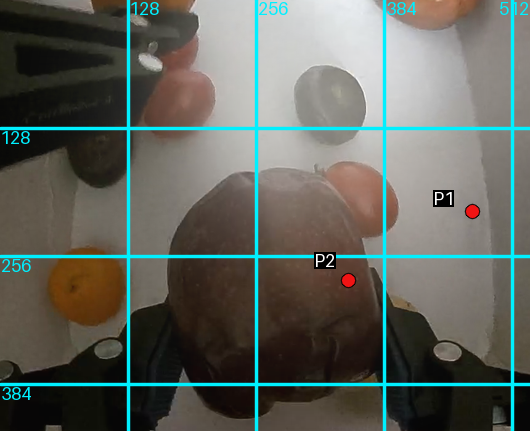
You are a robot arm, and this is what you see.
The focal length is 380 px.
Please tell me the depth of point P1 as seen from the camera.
19.8 cm.
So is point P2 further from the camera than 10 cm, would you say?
No.
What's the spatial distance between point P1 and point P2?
15.4 cm.
